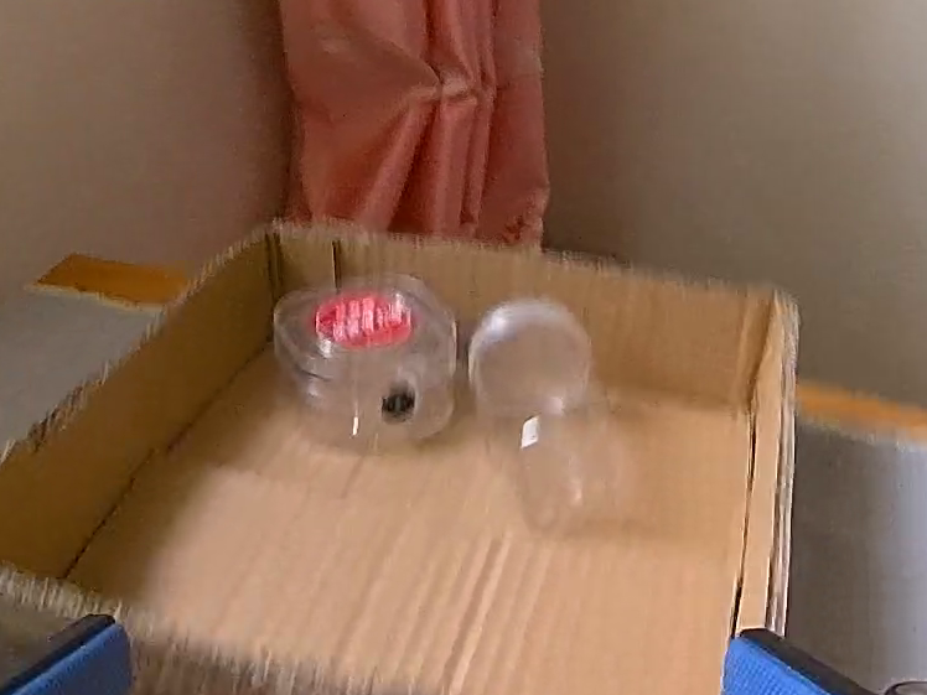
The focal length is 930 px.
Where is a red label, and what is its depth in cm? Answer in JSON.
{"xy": [348, 319], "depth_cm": 39.5}
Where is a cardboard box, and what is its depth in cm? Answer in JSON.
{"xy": [369, 626], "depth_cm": 31.1}
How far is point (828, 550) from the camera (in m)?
0.355
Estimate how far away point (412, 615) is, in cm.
31.6
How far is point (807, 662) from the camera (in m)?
0.111
